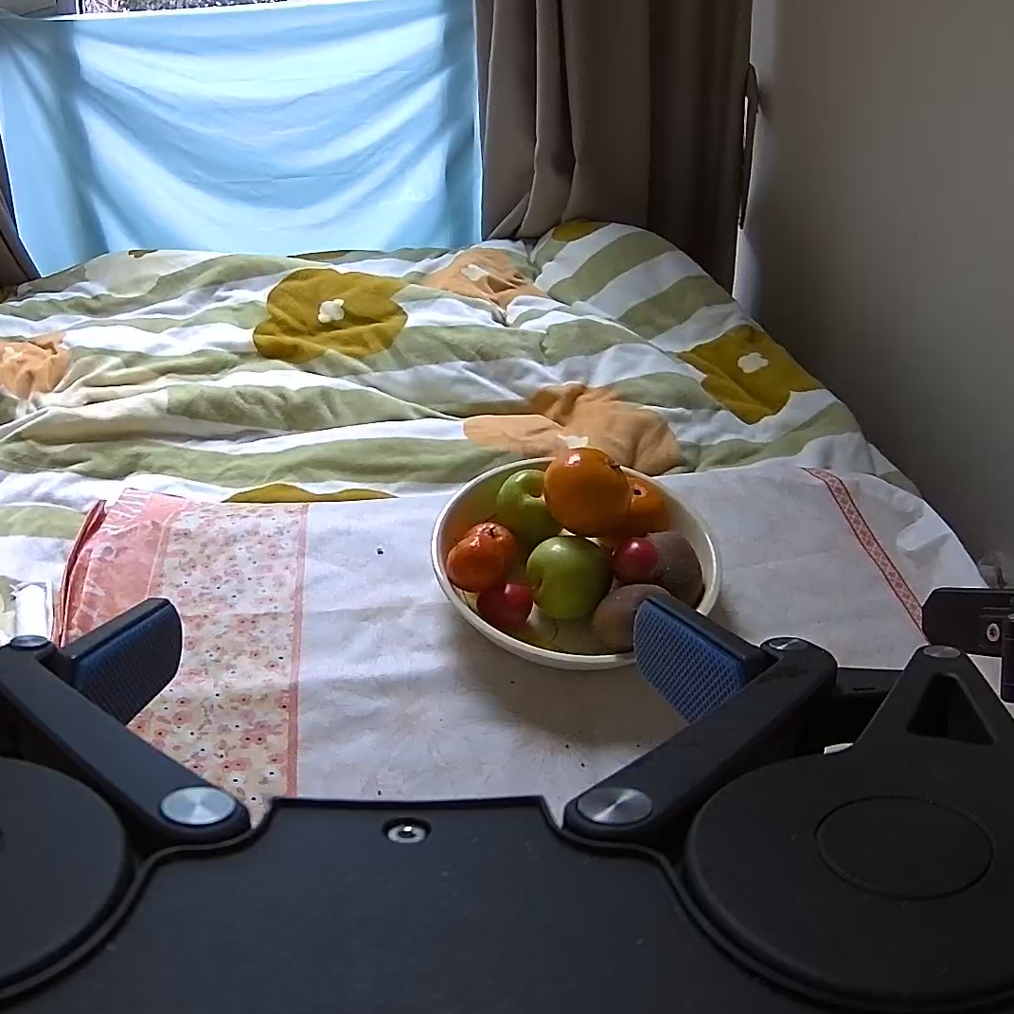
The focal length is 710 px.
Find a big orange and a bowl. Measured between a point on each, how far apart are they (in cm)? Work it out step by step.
Big orange: at (588, 493), depth ≈ 43.1 cm
Bowl: at (467, 510), depth ≈ 50.7 cm
Difference in the image plane ≈ 7.2 cm
Depth difference = 50.7 - 43.1 = 7.6 cm
Distance = √(difference in the image plane² + depth difference²) = √(7.2² + 7.6²) = 10.5 cm
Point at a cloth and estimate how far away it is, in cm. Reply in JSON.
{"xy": [304, 125], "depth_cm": 150.5}
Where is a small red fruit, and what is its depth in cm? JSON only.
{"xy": [504, 604], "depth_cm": 43.2}
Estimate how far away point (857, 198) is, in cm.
104.1
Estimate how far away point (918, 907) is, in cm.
3.8
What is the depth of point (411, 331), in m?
1.061
